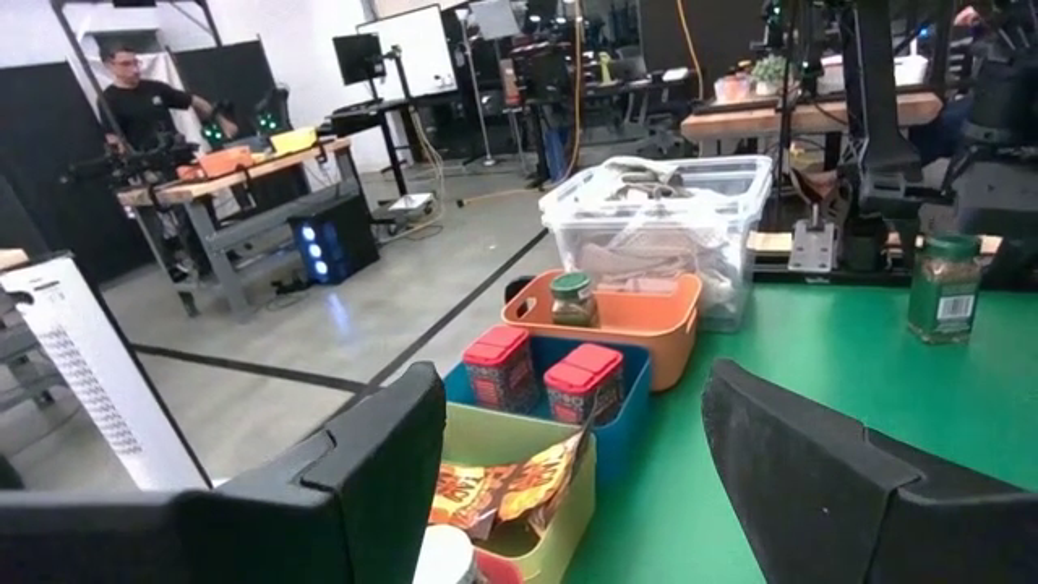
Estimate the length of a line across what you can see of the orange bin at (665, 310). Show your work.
Physical span: about 17.3 cm
Edges: (525, 328), (694, 333)
Apparent span = sqrt((694 - 525)^2 + (333 - 328)^2) = 169 px
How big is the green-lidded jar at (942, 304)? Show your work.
Physical span: about 10.8 cm
Edges: (937, 342), (952, 236)
Apparent span = sqrt((952 - 937)^2 + (342 - 236)^2) = 107 px
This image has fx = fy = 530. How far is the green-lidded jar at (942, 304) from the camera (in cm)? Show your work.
Distance from the camera = focal length * physical span / apparent span = 530 * 10.8 / 107 = 53.5 cm
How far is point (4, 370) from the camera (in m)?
2.703
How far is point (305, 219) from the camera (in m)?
3.340
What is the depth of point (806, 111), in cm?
177.9
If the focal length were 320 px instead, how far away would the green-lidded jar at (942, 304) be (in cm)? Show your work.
Distance from the camera = focal length * physical span / apparent span = 320 * 10.8 / 107 = 32.3 cm
